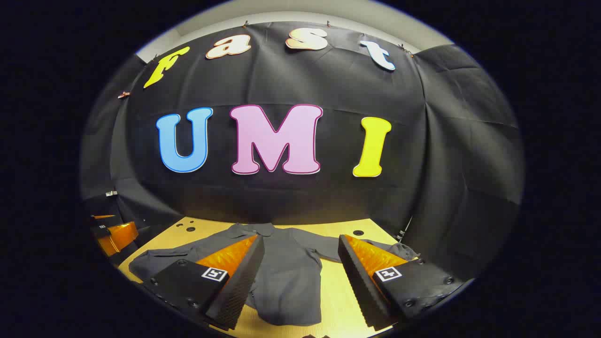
The z-distance from the camera to pixel x=217, y=72 is 17.2 inches.
The vector from pixel x=356, y=233 to pixel x=412, y=165 has a length of 20.6 inches.
Pixel x=415, y=149 has a depth from the camera of 25.9 inches.
Of pixel x=338, y=130 and pixel x=412, y=165, the one in front from the camera's view is pixel x=338, y=130.
The camera is separated from pixel x=181, y=197 by 23.8 inches.
The camera's distance to pixel x=356, y=233 comes out to 24.8 inches.
In camera coordinates, pixel x=406, y=119 has a depth of 23.9 inches.
